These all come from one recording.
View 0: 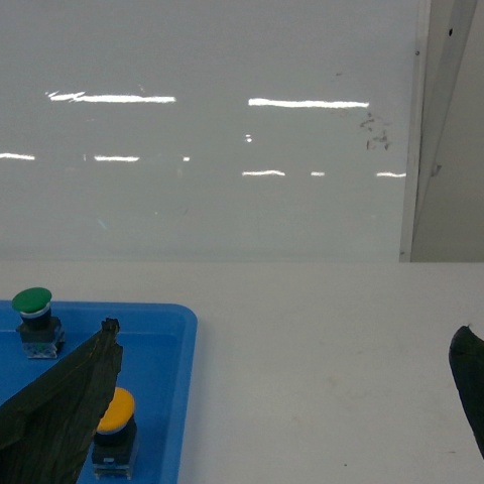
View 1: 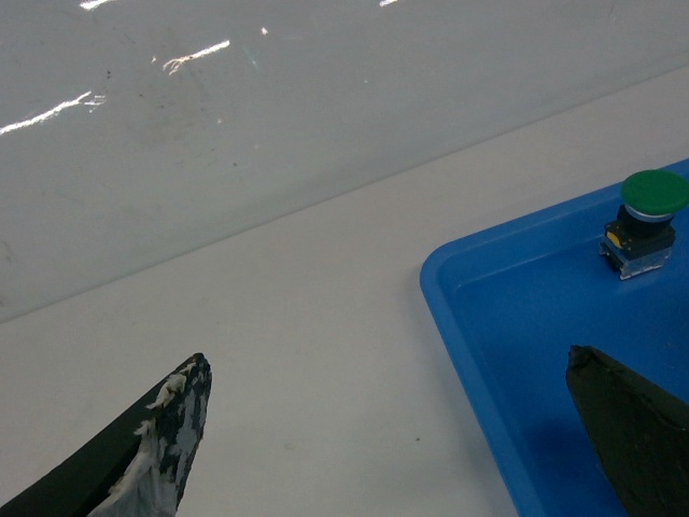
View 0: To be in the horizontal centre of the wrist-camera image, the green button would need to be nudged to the right.
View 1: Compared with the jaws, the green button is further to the right in the image.
